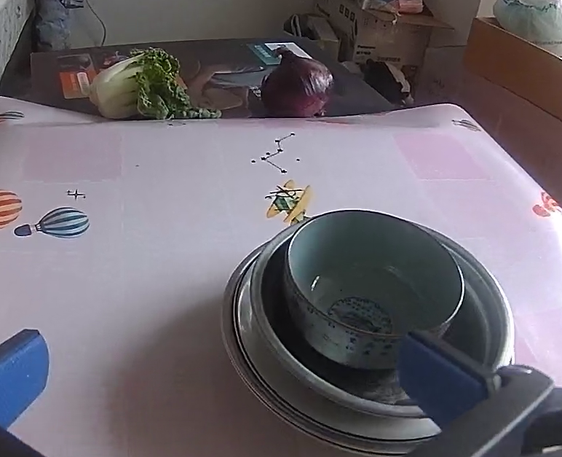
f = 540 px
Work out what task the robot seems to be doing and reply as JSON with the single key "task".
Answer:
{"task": "stacking or unstacking bowls and plates"}
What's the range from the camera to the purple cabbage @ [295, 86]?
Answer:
0.705 m, roughly.
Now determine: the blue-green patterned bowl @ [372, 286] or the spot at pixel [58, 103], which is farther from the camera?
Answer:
The spot at pixel [58, 103] is deeper.
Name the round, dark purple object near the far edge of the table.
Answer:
It looks like a red onion.
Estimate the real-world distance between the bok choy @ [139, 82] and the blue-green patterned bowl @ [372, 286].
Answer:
Roughly 0.422 m in a straight line.
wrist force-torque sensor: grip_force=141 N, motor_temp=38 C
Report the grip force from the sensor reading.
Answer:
141 N
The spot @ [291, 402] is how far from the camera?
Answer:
About 0.285 m.
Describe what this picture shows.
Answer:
A gripper with blue-padded fingers is over a pale pink covered table with a patterned bowl nested in a metal bowl on top of a plate or dish, while a leafy vegetable and a purple onion sit at the back.
